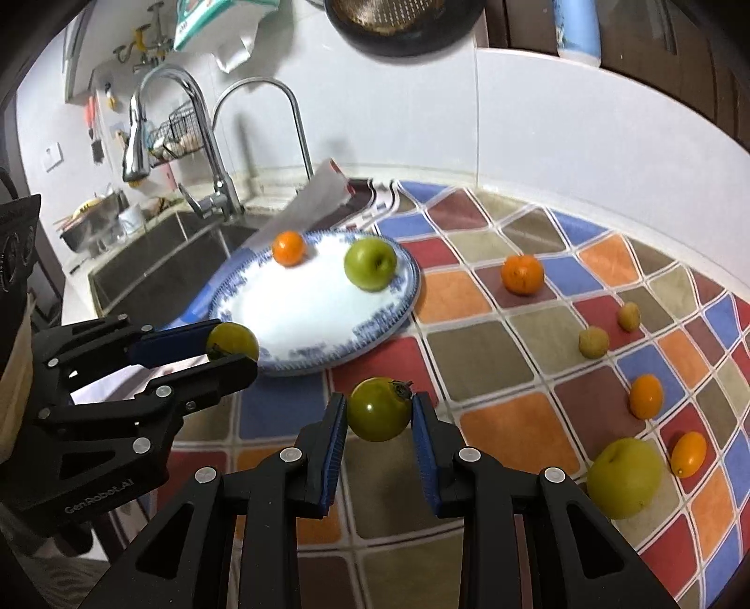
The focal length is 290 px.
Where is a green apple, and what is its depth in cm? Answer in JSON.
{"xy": [371, 261], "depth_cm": 25.0}
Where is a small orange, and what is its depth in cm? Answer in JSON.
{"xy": [521, 273], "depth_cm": 23.6}
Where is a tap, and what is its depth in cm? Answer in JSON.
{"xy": [228, 195], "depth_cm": 51.4}
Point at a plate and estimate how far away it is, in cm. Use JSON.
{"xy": [311, 320], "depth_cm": 25.5}
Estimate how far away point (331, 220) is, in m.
0.405
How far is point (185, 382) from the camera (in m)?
0.101
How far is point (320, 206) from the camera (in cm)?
40.4
